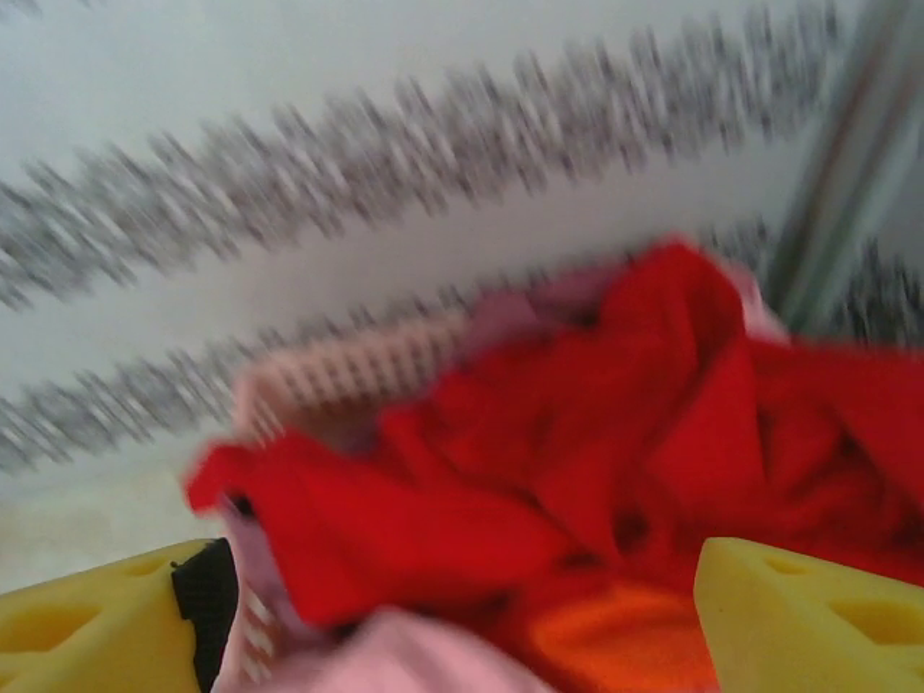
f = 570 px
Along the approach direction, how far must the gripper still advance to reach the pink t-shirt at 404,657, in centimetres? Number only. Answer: 8.0
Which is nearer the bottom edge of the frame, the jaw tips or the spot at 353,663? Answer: the spot at 353,663
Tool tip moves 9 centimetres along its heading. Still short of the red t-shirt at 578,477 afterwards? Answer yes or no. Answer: yes
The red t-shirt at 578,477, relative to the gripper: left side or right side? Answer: right
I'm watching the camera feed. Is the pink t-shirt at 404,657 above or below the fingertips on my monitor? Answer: below
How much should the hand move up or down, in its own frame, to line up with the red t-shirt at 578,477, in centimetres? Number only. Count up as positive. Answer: -9.3
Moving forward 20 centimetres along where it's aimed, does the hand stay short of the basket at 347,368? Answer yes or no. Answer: yes
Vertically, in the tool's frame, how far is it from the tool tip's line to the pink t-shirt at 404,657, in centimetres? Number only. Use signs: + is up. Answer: -13.3
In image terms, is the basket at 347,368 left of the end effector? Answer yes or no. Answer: yes
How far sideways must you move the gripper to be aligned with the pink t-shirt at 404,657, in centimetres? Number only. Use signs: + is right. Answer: -2.3
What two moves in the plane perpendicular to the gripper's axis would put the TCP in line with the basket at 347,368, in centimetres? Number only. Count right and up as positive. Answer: [-7.7, -10.4]
